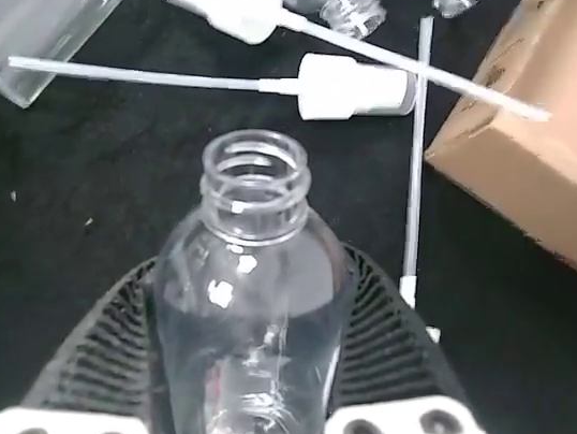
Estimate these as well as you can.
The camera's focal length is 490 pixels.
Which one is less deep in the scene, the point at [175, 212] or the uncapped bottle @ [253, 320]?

The uncapped bottle @ [253, 320] is closer to the camera.

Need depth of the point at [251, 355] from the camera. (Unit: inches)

The depth is 4.2 inches.

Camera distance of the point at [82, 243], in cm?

Maybe 17.6 centimetres.

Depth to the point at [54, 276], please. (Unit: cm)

17.4 centimetres.

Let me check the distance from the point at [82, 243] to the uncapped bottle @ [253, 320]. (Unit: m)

Roughly 0.099 metres in a straight line.

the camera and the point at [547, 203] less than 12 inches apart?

Yep.

